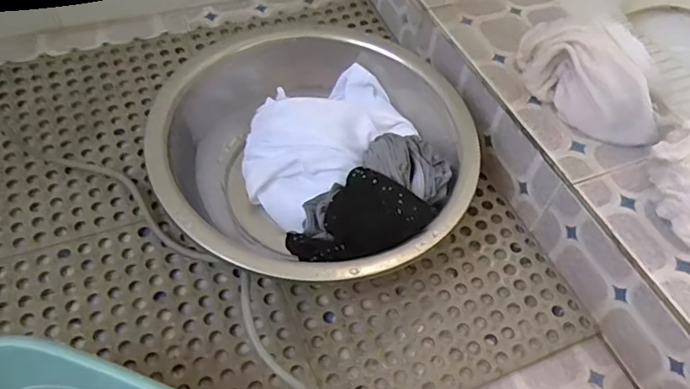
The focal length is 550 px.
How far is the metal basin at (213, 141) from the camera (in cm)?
59.4
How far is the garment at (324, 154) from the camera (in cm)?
62.3
